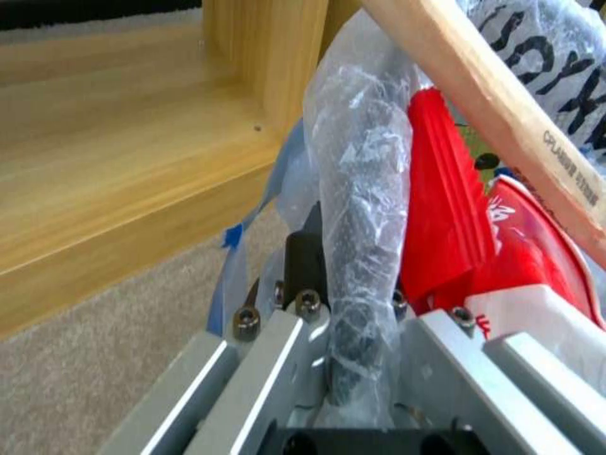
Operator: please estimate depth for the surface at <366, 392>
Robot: Estimated at 96 mm.
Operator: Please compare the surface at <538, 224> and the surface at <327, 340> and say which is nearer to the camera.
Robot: It's the surface at <327, 340>.
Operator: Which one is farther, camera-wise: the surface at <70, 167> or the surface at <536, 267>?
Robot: The farther one is the surface at <70, 167>.
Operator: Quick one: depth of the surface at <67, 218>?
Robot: About 402 mm.
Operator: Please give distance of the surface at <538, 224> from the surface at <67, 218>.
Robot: It's about 491 mm.
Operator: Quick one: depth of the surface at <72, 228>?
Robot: Roughly 397 mm from the viewpoint.
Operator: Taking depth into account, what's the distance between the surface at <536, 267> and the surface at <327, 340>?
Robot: approx 82 mm
